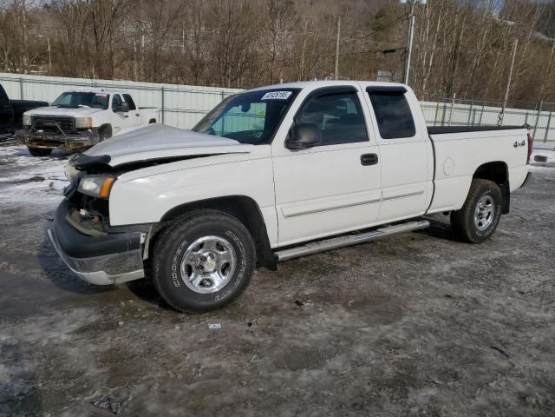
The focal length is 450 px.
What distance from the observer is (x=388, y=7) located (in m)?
48.2

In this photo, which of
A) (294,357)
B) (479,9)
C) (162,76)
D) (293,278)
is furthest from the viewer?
(479,9)

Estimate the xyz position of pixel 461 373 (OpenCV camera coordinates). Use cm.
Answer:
(117, 105, 288)

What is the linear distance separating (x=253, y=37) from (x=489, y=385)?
32631mm

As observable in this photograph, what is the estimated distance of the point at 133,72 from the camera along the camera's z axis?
3011 cm

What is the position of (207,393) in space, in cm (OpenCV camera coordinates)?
(-41, 109, 266)

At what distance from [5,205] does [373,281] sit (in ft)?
19.0

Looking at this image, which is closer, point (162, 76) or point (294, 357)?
point (294, 357)

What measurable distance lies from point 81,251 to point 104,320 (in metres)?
0.65

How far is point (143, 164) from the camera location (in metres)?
3.46

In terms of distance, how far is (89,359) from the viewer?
2.98 m

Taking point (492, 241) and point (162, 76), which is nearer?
point (492, 241)

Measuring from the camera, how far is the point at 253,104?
4.44 metres

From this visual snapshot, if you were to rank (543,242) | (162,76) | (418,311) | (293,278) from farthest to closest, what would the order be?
(162,76) → (543,242) → (293,278) → (418,311)

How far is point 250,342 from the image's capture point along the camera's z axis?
323 centimetres

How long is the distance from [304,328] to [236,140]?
172 cm

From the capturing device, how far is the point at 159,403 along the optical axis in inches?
101

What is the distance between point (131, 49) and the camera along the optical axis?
29672 mm

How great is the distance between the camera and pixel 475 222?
18.2 feet

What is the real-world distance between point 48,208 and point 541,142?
89.0ft

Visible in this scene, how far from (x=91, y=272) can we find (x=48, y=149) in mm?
10989

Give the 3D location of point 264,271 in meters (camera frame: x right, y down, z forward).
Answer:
(-0.14, 0.65, 4.65)
